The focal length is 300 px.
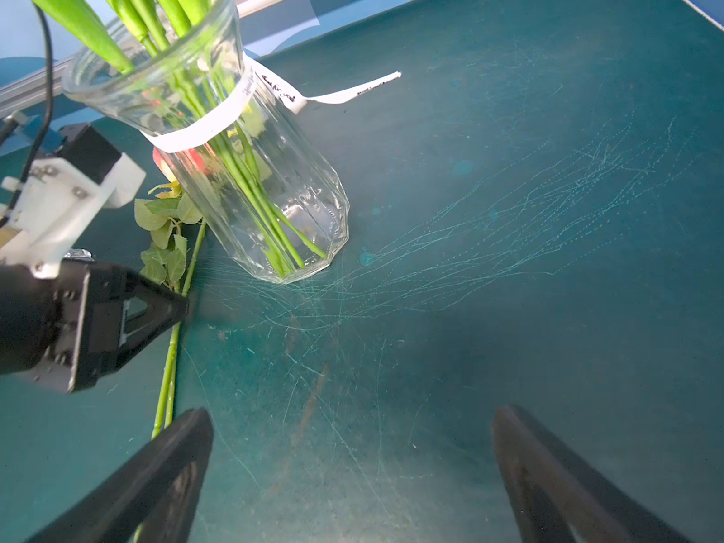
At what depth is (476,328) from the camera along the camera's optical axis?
22.2 centimetres

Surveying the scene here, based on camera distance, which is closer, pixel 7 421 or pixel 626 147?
pixel 626 147

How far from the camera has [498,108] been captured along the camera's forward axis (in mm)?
304

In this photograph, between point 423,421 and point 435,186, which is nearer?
point 423,421

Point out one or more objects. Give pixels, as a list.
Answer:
- white paper band [335,96]

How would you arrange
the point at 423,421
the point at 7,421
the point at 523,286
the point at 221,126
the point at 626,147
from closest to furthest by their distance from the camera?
1. the point at 221,126
2. the point at 423,421
3. the point at 523,286
4. the point at 626,147
5. the point at 7,421

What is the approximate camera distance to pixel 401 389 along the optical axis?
217 mm

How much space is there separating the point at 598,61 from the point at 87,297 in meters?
0.45

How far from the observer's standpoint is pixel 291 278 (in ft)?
0.86

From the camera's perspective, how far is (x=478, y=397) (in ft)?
0.67

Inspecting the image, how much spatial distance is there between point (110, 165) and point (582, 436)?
0.34 meters

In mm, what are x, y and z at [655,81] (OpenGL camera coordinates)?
(257, 156, -275)

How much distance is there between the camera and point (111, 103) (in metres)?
0.13

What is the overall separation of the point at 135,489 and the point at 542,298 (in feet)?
0.77

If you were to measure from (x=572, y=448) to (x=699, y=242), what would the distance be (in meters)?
0.15

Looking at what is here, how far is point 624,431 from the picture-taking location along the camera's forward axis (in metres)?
0.18

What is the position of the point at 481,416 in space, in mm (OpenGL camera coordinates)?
(74, -84, -200)

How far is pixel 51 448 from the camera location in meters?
0.26
